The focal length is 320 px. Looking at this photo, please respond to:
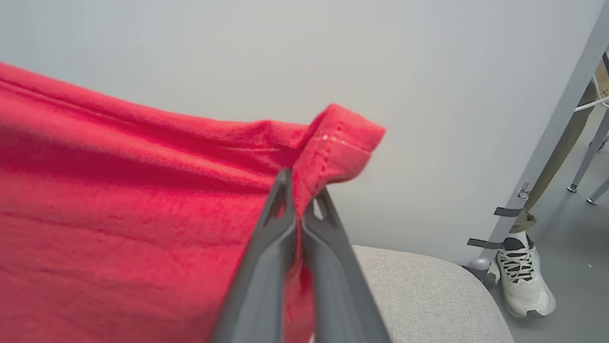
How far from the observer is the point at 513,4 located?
42.9 cm

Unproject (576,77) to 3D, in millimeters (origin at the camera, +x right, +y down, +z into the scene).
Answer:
(410, -142, 473)

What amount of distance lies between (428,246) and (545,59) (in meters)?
0.433

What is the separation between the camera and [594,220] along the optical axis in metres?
1.256

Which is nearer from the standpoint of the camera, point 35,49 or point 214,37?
point 214,37

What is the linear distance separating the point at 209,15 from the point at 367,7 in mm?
267

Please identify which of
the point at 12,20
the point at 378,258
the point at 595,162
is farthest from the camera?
the point at 595,162

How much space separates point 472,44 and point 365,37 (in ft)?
0.527

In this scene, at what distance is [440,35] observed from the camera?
47.2cm

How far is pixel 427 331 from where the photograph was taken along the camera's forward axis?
0.430m

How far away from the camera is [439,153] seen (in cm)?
59.2

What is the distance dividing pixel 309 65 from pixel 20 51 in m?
0.661

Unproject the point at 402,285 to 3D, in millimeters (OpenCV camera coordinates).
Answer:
(145, 168, 486)

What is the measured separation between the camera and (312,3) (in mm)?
479

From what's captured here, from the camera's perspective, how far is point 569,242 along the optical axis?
1149 millimetres

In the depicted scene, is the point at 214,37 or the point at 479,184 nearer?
the point at 214,37

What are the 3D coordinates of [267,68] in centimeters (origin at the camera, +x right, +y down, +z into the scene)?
(-6.6, -18.6, 55.7)

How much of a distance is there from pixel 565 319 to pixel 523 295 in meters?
0.159

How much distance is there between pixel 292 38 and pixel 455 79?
10.85 inches

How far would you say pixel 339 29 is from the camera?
0.494m

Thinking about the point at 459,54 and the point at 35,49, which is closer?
the point at 459,54

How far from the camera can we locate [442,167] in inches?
23.93

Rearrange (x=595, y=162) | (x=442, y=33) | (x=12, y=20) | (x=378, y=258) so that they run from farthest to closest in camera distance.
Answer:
(x=595, y=162) > (x=12, y=20) > (x=378, y=258) > (x=442, y=33)
